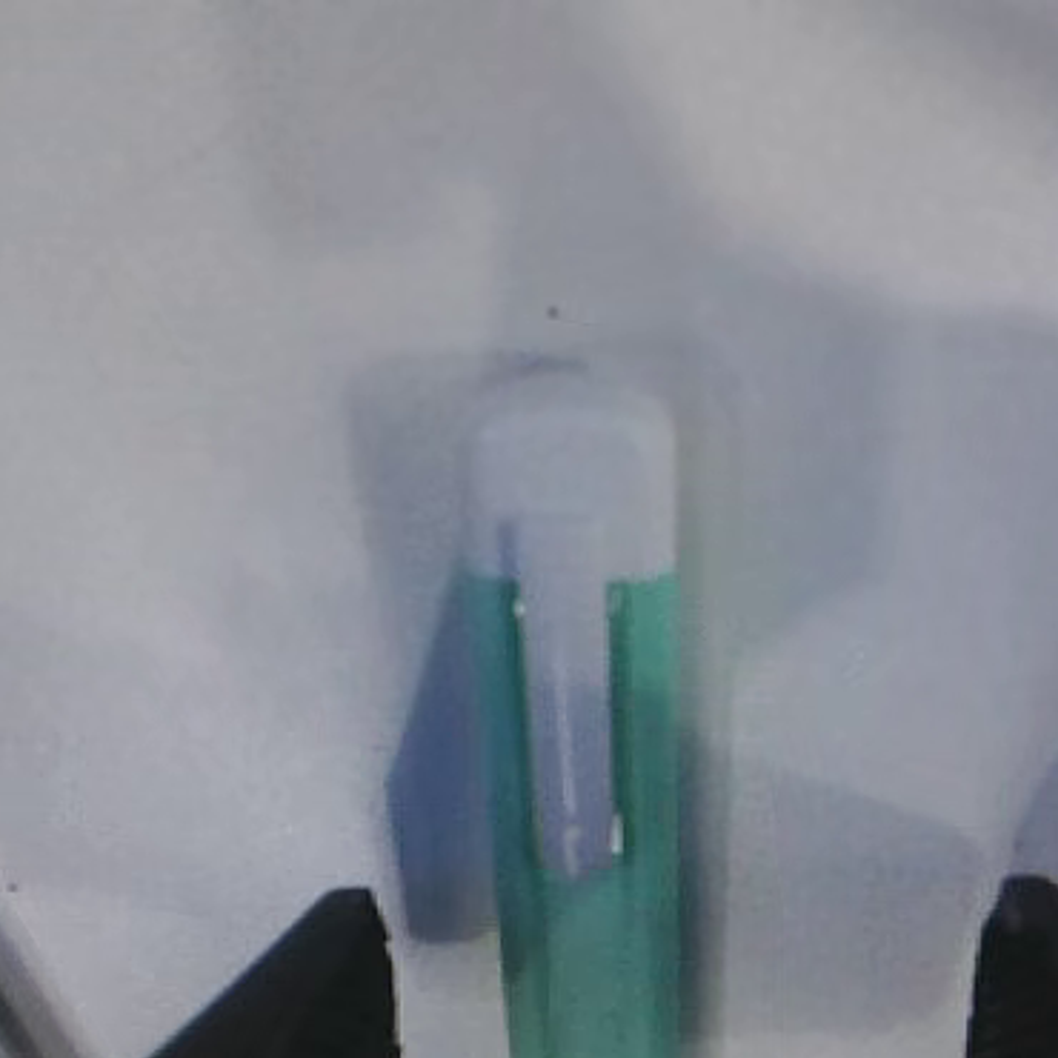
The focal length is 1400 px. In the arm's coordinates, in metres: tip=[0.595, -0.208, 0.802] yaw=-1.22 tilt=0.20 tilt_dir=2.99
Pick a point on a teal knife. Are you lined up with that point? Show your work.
Teal knife: at (590, 1033)
Where the gripper would land: (671, 926)
Error right in the picture ~ -0.006 m
Error up in the picture ~ -0.006 m
Picture right, in the arm's axes = (cos(yaw), sin(yaw)) = (cos(-1.22), sin(-1.22)) = (0.344, -0.939)
Picture up, in the arm's axes = (-sin(yaw), cos(yaw)) = (0.939, 0.344)
Move = error right * picture right + error up * picture up = -0.006 * (0.344, -0.939) + (-0.006) * (0.939, 0.344) = (-0.008, 0.004) m
New position = tip + move = (0.595, -0.208) + (-0.008, 0.004) = (0.587, -0.204) m
Length of the move = sqrt((-0.008)**2 + 0.004**2) = 0.009 m
Lined up (within 0.02 m)? 0.009 < 0.02, so yes
